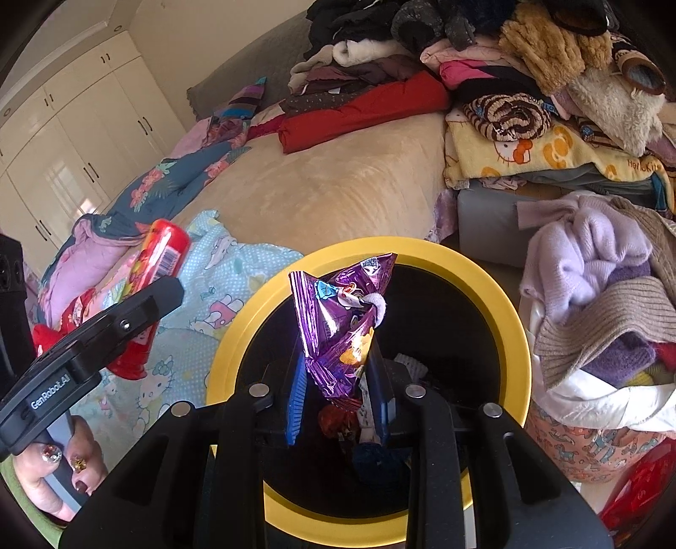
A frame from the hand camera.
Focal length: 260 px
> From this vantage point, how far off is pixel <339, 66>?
62.2 cm
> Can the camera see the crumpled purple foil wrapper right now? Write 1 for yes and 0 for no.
1
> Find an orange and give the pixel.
I'd need a view that shows the orange, and this one doesn't.
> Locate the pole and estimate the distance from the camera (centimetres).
The camera can't see the pole from here.
